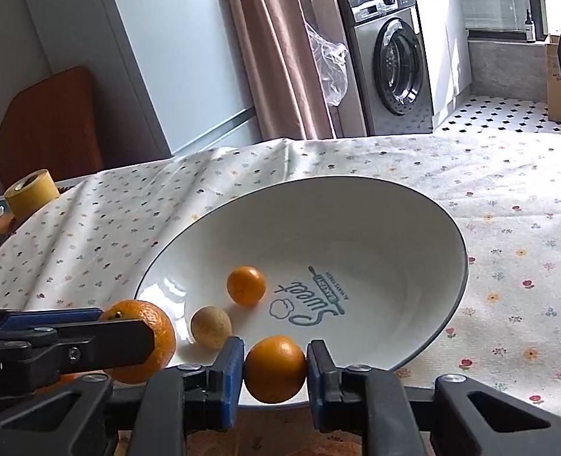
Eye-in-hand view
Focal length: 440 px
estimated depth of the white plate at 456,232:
24.5 centimetres.
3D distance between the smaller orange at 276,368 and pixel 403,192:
20.6 centimetres.
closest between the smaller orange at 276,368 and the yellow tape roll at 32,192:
The smaller orange.
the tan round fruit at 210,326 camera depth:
25.2 centimetres.
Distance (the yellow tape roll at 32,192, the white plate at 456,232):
55.3 centimetres.
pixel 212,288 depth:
30.7 centimetres.
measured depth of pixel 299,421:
20.9 centimetres.
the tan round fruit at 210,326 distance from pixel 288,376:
13.7 centimetres.
